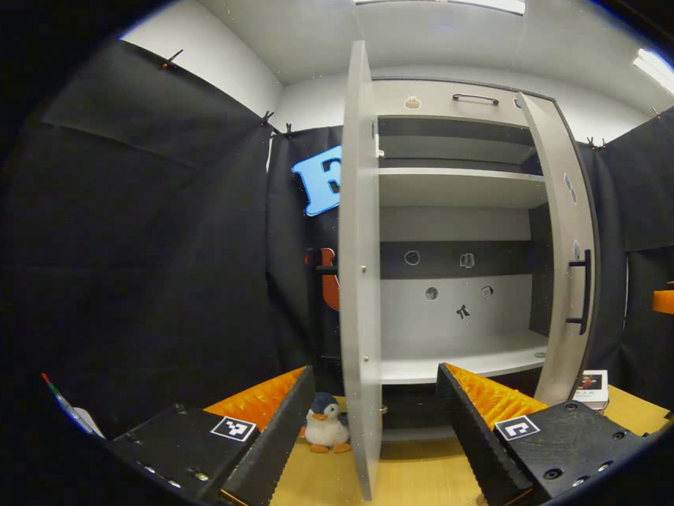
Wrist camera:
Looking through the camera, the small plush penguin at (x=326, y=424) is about 58.9 cm away.
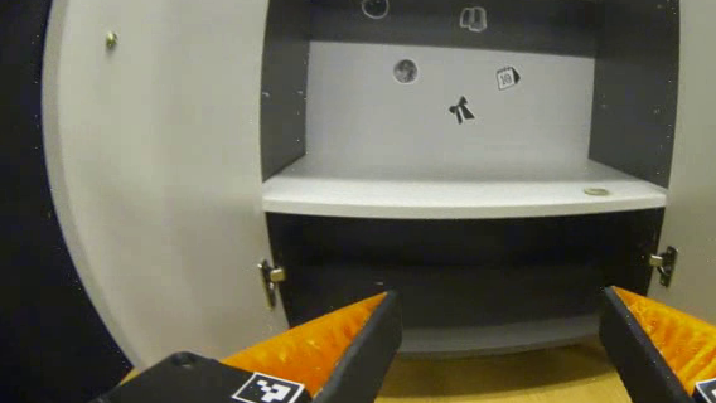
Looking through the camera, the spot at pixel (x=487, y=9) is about 54.0 cm away.
